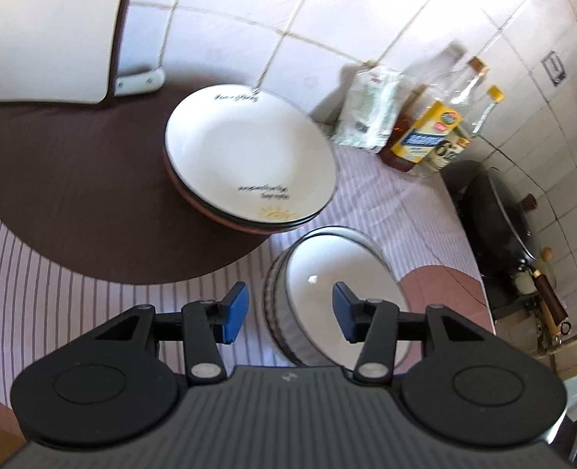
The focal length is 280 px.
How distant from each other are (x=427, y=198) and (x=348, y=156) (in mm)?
192

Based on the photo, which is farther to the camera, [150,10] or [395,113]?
[395,113]

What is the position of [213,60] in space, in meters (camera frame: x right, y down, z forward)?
(-0.103, -0.238, 0.331)

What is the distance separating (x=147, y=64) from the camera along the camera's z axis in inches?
12.15

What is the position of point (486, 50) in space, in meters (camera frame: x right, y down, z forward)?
(0.340, -0.309, 0.321)

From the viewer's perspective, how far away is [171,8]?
244 millimetres

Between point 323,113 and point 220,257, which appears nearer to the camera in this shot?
point 220,257

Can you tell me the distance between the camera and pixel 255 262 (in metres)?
0.290

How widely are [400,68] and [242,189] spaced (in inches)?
12.63

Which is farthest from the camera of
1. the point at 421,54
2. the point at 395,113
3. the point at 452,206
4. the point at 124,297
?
the point at 452,206

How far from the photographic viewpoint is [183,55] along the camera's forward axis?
313 mm

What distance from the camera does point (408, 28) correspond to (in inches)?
11.92

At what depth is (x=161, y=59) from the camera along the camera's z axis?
0.309 m

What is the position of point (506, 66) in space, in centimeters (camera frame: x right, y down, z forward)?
(41.0, -30.8, 34.2)

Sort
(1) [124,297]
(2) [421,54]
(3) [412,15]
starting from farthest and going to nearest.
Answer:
1. (2) [421,54]
2. (3) [412,15]
3. (1) [124,297]

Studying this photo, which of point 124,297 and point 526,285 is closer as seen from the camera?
point 124,297

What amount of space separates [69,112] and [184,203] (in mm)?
210

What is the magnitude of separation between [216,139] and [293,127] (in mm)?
104

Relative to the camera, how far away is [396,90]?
1.318 ft

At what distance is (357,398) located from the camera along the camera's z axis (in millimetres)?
53

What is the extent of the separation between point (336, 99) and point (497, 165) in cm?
54.7

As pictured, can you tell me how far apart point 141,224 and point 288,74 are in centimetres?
29.2

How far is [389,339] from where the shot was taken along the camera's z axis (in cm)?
7.4
